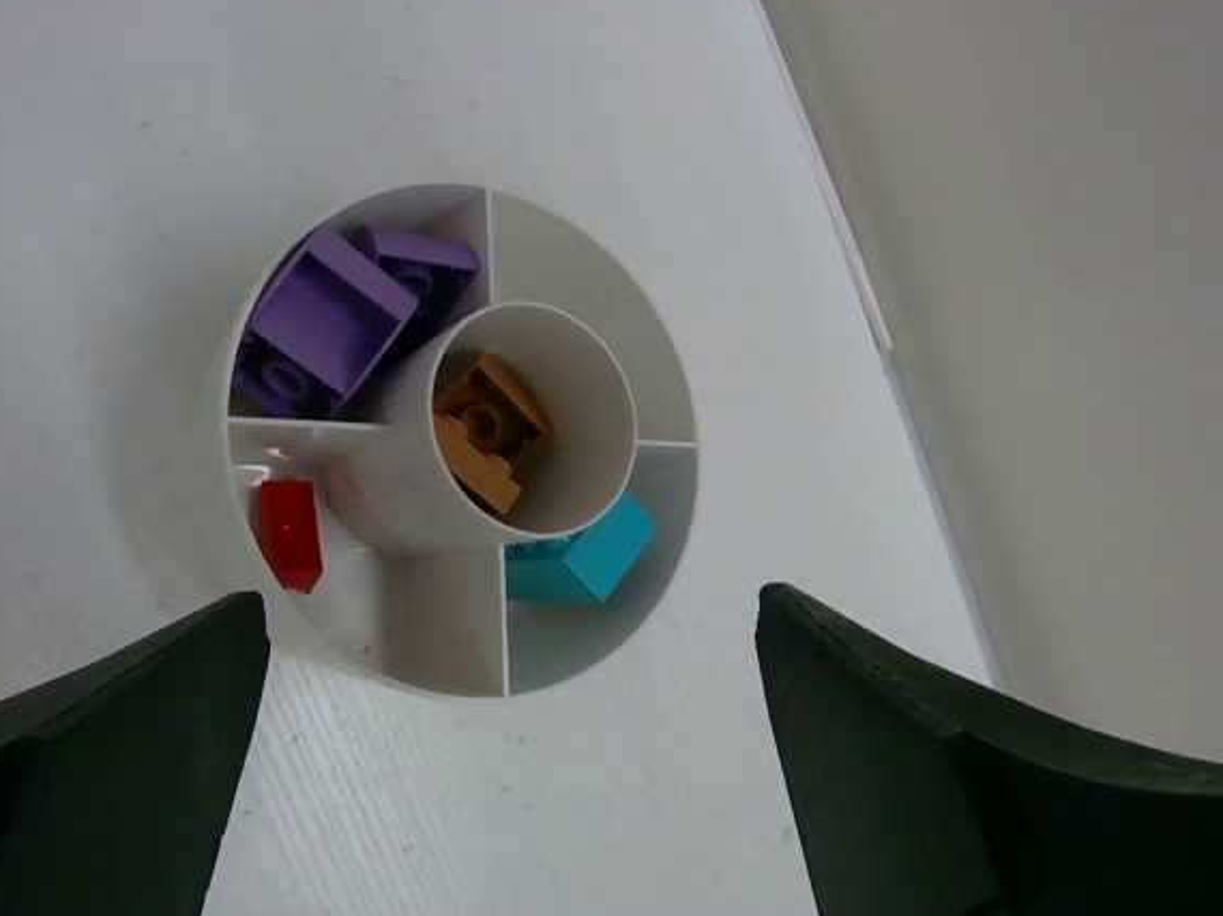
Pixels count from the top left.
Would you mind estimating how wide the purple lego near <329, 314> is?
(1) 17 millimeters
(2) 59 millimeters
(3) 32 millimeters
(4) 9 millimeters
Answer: (3)
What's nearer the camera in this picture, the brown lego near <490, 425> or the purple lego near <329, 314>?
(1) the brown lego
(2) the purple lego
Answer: (2)
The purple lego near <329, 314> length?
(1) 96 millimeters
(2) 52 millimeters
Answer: (2)
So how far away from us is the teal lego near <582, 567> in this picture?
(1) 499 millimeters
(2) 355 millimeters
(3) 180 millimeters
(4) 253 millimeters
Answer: (4)
